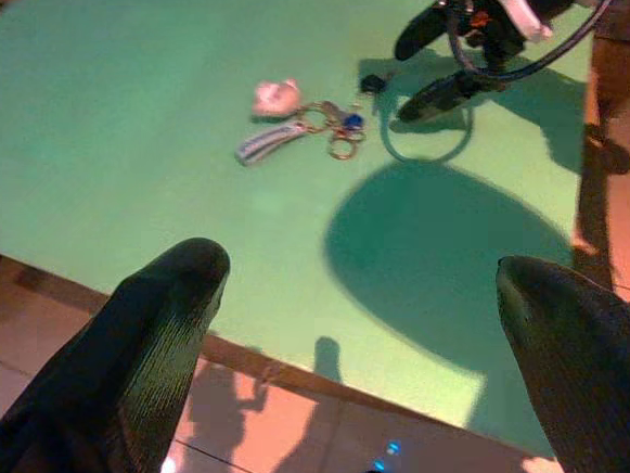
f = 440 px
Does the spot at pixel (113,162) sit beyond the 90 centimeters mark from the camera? no
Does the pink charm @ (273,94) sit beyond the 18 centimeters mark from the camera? yes
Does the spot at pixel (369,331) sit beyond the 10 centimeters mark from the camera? yes
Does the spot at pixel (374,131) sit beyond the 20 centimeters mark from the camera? yes
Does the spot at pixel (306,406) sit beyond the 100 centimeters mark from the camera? no
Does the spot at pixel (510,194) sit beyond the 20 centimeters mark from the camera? yes
